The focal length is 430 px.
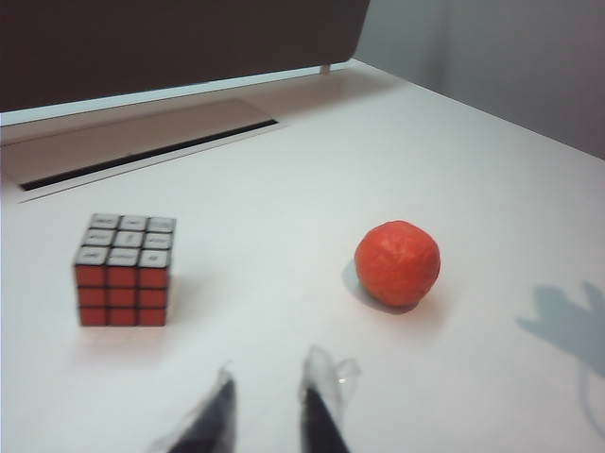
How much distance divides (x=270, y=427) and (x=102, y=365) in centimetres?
11.8

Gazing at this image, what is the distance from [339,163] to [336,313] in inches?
11.92

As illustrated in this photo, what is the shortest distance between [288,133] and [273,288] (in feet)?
1.17

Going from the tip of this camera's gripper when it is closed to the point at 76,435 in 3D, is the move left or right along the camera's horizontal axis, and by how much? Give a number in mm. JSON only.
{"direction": "left", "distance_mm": 124}

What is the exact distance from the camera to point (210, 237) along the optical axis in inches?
16.54

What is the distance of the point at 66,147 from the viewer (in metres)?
0.50

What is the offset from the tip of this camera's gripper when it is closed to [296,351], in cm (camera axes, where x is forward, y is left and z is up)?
(23.1, 0.2, -5.6)

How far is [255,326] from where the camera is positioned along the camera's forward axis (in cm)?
33.8

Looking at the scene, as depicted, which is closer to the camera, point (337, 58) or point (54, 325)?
point (54, 325)

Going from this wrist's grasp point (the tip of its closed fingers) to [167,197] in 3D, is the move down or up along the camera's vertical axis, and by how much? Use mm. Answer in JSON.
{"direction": "up", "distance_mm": 70}

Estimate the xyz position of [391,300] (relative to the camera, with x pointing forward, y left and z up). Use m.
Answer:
(0.367, -0.070, -0.063)

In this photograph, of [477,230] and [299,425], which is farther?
[477,230]

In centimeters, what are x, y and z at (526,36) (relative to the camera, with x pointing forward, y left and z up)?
(94.8, -47.4, 42.2)

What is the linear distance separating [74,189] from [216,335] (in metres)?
0.24

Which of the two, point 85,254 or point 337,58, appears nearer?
point 85,254

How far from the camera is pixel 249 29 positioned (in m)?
0.70

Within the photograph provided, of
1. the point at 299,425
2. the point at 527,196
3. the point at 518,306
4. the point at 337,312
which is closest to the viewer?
the point at 299,425

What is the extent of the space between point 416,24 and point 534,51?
30.8 centimetres

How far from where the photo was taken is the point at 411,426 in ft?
0.96

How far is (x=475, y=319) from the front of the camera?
39.6 cm

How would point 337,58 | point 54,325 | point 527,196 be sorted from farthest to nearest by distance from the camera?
point 337,58 → point 527,196 → point 54,325

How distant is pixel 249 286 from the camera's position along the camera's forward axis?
374mm

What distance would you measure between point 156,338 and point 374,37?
1115 mm

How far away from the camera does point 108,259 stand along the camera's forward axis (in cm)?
28.8

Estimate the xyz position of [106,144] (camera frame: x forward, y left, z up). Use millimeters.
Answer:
(525, 248, 101)

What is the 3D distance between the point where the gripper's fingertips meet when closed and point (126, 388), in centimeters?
21.9

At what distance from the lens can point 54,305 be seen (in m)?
0.32
